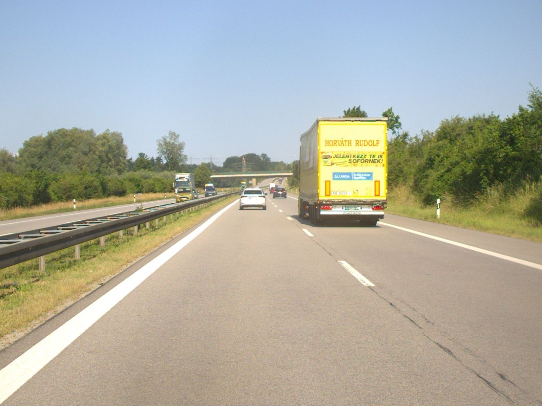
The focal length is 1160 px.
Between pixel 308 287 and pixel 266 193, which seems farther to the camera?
pixel 266 193

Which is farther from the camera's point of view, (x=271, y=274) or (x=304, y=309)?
(x=271, y=274)

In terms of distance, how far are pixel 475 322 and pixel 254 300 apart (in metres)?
3.38

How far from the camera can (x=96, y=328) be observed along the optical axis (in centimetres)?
1215

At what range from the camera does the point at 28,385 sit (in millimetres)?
8735

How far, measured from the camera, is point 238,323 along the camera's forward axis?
12.7 metres

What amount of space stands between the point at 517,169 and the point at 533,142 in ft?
8.97

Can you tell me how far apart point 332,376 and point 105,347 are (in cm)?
259

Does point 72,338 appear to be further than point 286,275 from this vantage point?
No

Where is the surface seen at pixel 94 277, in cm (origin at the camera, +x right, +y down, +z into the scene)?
(-276, 116, 1806)

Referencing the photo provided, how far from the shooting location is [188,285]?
1729cm

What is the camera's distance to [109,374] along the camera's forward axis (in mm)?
9281

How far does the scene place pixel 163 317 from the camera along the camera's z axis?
13116mm

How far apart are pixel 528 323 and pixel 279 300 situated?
11.8ft

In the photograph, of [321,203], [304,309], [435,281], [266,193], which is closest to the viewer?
[304,309]

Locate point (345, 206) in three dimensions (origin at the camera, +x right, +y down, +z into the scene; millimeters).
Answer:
(2682, 115, 41787)

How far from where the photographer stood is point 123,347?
1071 centimetres

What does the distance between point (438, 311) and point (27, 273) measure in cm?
736

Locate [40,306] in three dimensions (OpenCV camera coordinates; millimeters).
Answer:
(-2786, 1241, 13998)

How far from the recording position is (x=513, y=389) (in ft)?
28.5

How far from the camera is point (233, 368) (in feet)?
31.4

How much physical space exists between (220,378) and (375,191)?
32.9 metres

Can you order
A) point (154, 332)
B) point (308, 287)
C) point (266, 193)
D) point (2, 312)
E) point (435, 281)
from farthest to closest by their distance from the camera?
point (266, 193), point (435, 281), point (308, 287), point (2, 312), point (154, 332)
